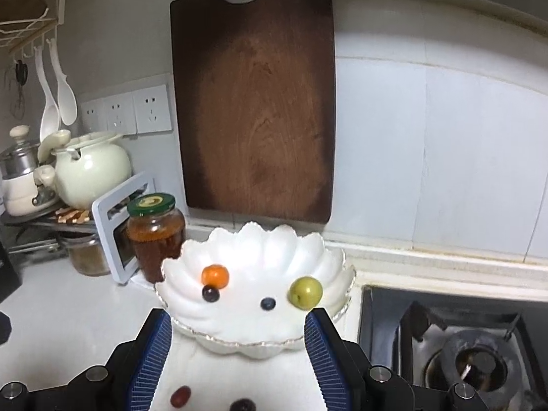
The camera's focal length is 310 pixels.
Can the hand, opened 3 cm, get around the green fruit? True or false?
false
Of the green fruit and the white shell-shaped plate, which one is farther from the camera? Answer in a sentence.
Of the white shell-shaped plate and the green fruit, the more distant from the viewpoint is the white shell-shaped plate.
